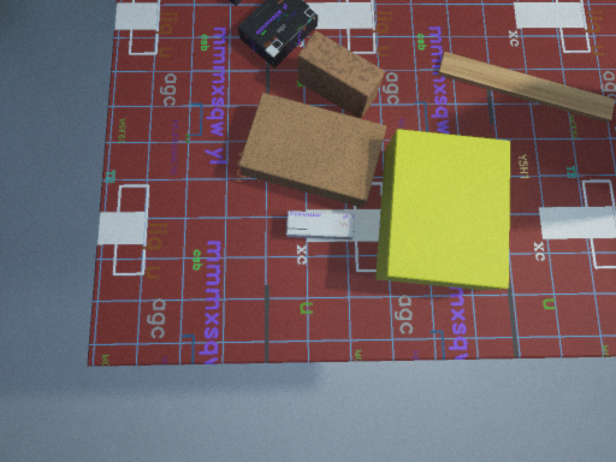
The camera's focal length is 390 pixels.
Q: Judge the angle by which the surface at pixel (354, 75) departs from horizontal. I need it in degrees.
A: 0 deg.
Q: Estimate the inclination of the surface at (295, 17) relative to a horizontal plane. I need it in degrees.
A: 0 deg.
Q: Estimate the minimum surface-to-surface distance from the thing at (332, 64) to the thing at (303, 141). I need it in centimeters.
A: 1 centimetre.
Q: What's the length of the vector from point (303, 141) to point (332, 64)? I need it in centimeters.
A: 6 centimetres.
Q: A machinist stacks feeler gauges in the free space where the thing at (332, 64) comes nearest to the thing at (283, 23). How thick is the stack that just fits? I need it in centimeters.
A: 2 centimetres.
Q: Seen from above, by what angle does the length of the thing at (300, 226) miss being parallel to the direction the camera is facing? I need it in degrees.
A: 88 deg.
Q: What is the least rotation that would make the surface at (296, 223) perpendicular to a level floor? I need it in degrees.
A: 90 deg.
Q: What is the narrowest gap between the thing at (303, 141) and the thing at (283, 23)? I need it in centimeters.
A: 4 centimetres.
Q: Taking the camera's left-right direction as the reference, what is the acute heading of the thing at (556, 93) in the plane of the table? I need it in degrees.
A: 17 deg.
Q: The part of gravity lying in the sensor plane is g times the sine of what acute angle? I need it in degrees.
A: 10 deg.
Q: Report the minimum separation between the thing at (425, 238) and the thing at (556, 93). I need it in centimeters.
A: 6 centimetres.
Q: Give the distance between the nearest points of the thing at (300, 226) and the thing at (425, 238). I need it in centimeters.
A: 2 centimetres.
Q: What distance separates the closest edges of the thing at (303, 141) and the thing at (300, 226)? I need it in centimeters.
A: 1 centimetre.
